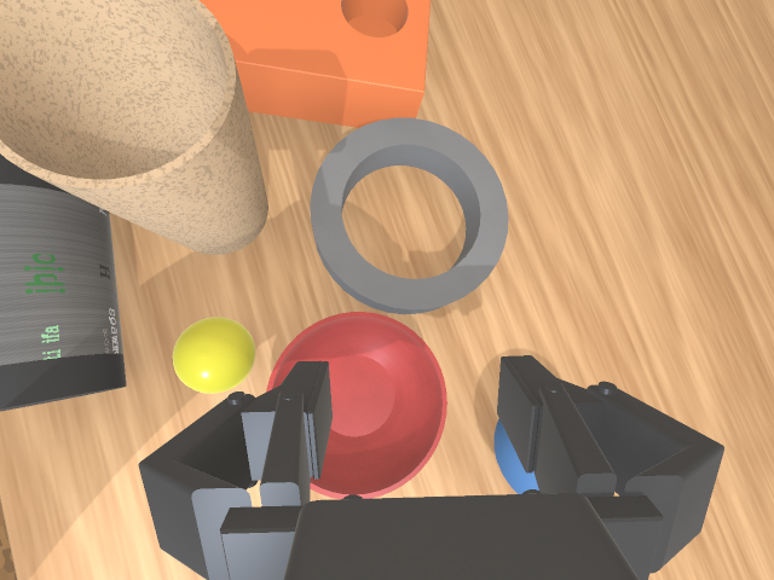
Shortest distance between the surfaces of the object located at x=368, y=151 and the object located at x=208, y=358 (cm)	5
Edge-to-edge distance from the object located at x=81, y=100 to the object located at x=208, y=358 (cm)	3
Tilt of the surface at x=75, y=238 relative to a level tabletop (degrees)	64
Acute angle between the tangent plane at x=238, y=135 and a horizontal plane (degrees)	86
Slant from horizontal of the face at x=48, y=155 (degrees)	86
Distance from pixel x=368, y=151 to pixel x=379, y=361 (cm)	11
